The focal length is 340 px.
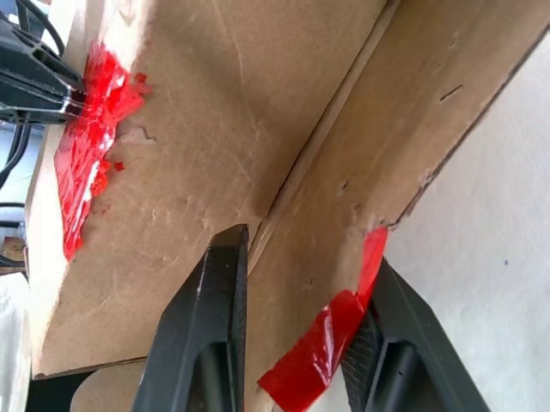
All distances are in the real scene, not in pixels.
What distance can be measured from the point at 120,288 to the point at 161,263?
0.51 inches

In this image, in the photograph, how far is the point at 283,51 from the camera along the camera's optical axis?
0.080 m

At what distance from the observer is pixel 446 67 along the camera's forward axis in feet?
0.208

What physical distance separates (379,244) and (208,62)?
0.164ft

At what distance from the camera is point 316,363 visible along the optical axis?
0.064 meters

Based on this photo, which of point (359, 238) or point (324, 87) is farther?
point (324, 87)

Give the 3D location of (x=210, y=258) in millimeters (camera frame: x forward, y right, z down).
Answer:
(72, -12, 11)

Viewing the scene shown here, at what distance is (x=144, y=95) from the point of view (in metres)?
0.065

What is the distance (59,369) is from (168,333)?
6.7 cm

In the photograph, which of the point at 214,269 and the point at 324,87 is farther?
the point at 324,87

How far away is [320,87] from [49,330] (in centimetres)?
9.8

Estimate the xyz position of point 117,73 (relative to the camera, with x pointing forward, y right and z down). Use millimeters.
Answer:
(69, -31, -27)

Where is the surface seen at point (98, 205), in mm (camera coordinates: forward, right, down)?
(75, -38, 0)

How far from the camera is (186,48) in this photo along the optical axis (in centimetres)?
6.4

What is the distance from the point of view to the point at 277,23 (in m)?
0.073

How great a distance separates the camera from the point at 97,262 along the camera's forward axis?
8.5 cm

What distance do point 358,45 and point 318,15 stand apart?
0.019 meters

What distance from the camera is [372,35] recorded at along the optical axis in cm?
9.2

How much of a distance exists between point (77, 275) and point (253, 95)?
0.062 m

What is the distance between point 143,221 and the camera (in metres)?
0.084
